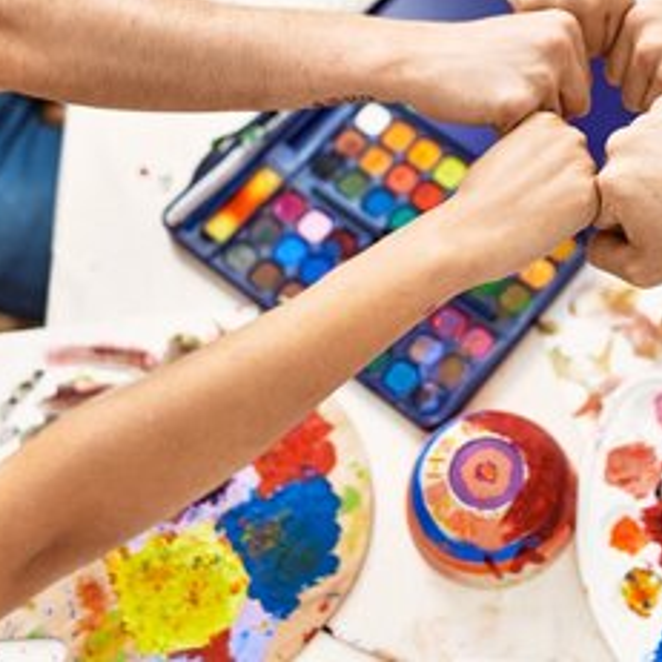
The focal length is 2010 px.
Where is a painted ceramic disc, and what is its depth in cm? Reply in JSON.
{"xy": [491, 500], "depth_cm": 145.8}
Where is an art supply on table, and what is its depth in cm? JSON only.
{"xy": [379, 193], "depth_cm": 156.8}
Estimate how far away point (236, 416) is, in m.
1.381
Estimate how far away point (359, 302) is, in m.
1.422
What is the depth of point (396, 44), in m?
1.565
